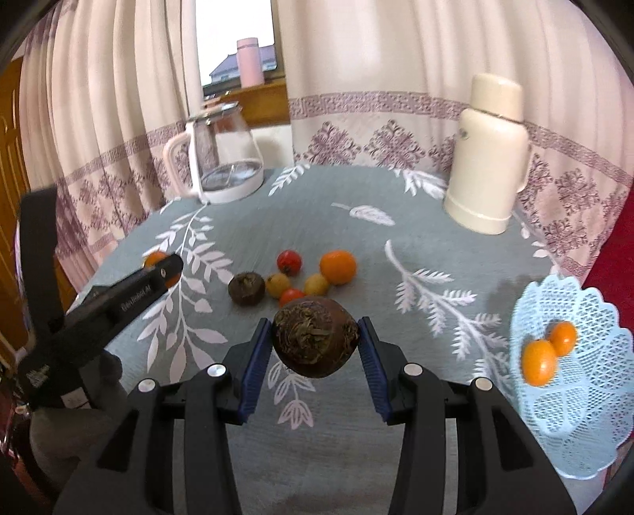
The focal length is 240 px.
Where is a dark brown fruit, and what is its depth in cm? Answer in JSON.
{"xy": [316, 342], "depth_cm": 10.2}
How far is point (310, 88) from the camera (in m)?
0.446
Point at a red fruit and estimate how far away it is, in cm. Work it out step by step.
Location: (289, 262)
Edges: (277, 256), (300, 269)
Apparent size = √((300 − 277)² + (269 − 256)²) = 26 px
Real size ≈ 3.0 cm
Distance = focal length × real size ÷ apparent size = 240 × 3.0 ÷ 26 = 27.7 cm
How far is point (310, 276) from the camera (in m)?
0.253
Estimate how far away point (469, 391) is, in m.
0.062
